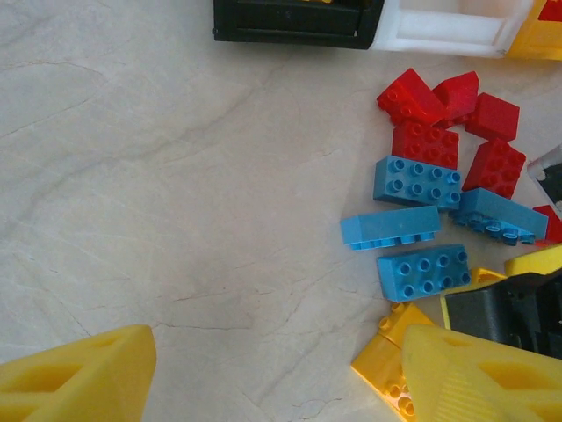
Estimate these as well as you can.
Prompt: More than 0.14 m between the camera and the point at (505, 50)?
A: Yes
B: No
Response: A

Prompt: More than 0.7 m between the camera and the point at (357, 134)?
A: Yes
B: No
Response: B

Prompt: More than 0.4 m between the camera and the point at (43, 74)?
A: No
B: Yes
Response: A

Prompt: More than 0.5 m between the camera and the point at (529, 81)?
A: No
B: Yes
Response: A

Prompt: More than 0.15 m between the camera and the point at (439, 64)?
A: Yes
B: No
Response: A

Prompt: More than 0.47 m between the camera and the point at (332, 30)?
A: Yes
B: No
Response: B

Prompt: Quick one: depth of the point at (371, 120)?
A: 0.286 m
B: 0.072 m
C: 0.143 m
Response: A

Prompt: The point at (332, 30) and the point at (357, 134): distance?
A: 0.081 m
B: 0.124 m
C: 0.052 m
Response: A

